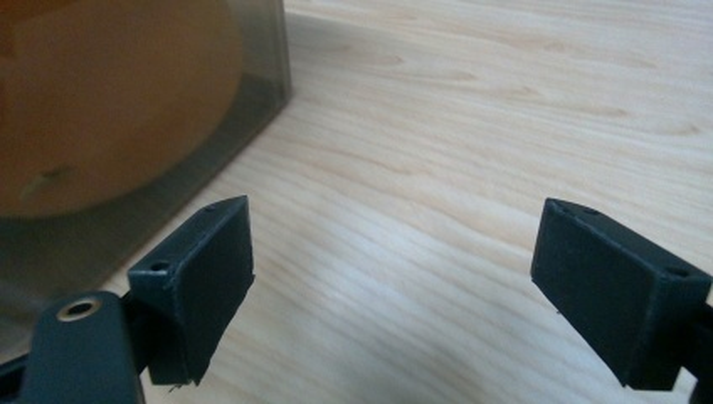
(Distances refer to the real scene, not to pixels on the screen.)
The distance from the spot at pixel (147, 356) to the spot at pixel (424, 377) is 8.7 cm.
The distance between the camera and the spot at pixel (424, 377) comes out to 12.0 cm.
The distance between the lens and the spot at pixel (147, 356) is 6.4 cm.
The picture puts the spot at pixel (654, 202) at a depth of 16.0 cm.
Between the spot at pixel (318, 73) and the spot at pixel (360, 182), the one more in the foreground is the spot at pixel (360, 182).
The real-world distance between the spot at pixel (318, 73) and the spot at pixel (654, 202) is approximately 19.6 cm.
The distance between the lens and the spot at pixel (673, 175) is 16.9 cm.
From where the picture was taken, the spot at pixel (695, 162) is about 17.3 cm away.
